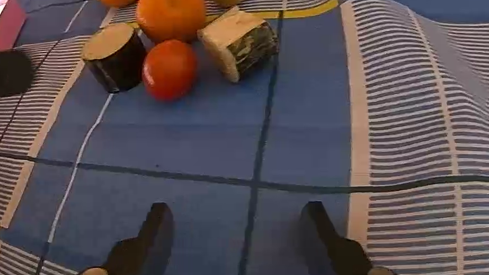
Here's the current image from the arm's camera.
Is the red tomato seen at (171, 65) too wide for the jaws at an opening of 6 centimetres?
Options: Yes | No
No
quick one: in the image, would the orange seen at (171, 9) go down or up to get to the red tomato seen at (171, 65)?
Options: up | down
down
